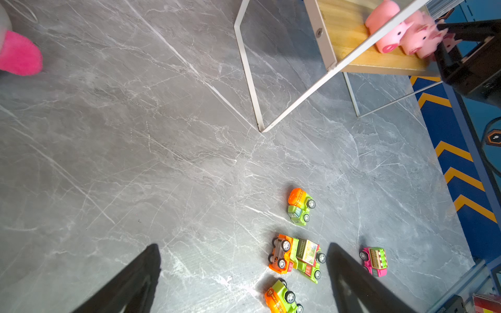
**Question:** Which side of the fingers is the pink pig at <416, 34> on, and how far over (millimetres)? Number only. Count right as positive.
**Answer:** 216

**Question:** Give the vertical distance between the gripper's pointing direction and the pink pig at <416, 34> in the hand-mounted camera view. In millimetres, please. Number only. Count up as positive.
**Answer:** 114

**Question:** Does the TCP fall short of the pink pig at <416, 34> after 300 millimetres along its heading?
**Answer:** no

